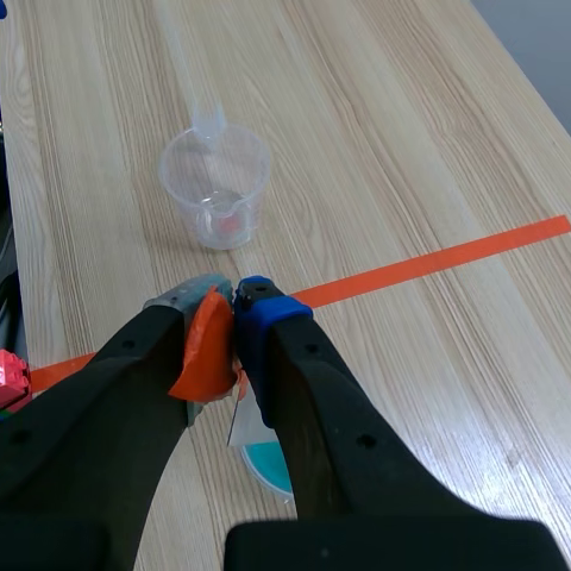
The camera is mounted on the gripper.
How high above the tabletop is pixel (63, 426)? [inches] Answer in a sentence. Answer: Its height is 13.3 in.
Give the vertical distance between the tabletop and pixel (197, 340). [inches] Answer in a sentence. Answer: It's 12.0 in up.
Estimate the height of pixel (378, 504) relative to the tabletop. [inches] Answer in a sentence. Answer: Its height is 13.6 in.
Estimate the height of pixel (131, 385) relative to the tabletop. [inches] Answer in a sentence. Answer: It's 12.8 in up.
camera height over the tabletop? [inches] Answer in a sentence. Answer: It's 16.0 in up.
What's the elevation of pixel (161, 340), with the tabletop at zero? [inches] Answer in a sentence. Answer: Its height is 12.4 in.
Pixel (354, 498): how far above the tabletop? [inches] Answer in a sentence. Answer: It's 13.5 in up.
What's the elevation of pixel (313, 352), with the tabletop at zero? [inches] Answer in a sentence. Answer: It's 12.5 in up.
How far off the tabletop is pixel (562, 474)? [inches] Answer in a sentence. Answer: Its height is 0.0 in.
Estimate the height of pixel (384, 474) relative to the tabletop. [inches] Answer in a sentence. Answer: Its height is 13.4 in.
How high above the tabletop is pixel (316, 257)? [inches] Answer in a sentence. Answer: Its height is 0.0 in.
